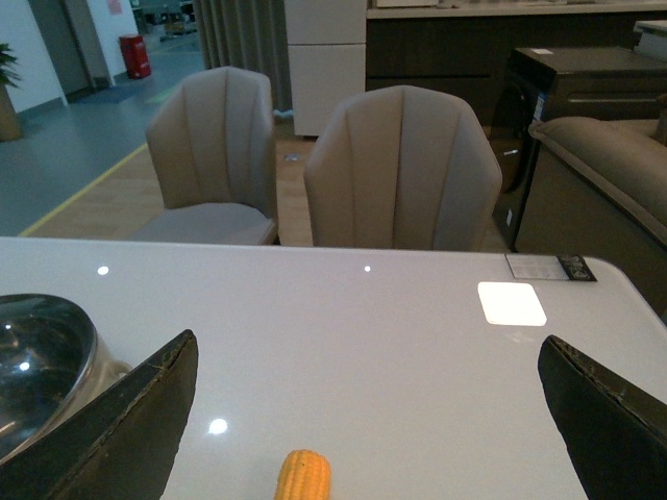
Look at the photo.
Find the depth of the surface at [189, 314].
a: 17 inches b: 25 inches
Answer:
b
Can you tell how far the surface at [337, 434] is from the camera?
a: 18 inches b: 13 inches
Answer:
a
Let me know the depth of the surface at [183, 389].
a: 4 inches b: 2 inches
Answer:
a
